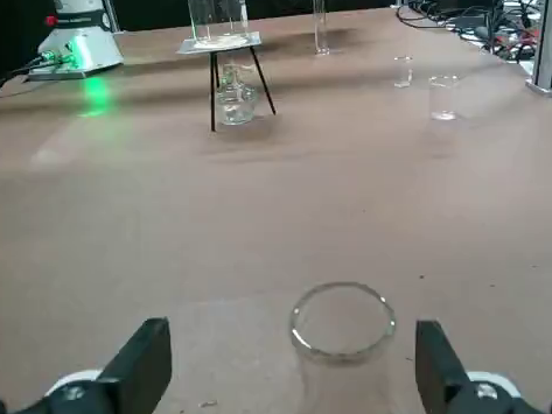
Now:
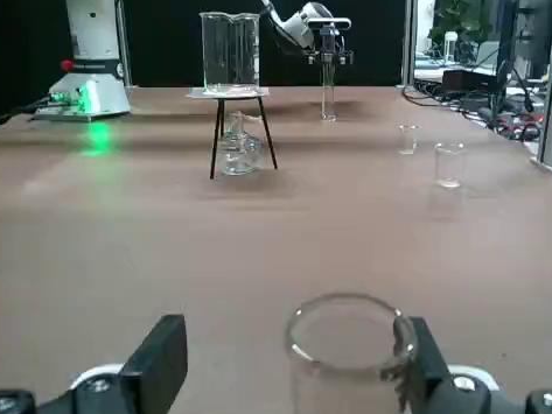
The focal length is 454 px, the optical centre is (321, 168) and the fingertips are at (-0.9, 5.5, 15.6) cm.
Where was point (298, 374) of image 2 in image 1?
[303, 359]
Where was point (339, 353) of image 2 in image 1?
[337, 336]
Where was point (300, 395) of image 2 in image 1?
[307, 375]
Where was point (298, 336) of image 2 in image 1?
[298, 326]
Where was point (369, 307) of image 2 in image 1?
[359, 294]
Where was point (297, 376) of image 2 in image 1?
[302, 359]
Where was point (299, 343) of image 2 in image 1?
[300, 332]
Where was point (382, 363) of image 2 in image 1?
[378, 341]
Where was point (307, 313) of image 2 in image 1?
[304, 305]
